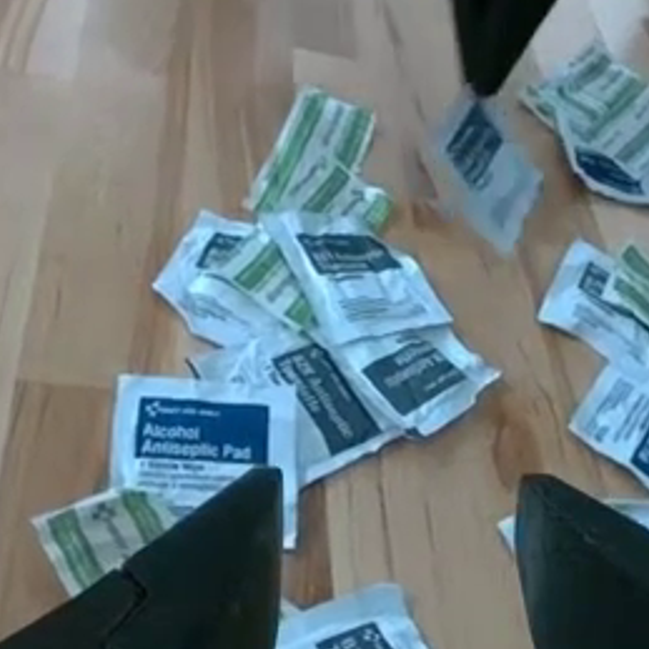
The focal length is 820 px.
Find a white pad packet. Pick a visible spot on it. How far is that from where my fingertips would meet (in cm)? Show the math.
Where the fingertips would meet: pixel (413, 521), depth ≈ 11.0 cm
White pad packet: pixel (196, 432), depth ≈ 23.0 cm
Ahead = object depth − fingertip depth = 23.0 − 11.0 = 12.0 cm
Right of the fingertips ≈ -5.0 cm
Down from the fingertips ≈ -0.4 cm
Distance = √(ahead² + right² + down²) = √(12.0² + (-5.0)² + (-0.4)²) = 13.0 cm
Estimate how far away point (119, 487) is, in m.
0.203
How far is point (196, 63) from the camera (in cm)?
33.5
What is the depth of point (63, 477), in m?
0.214
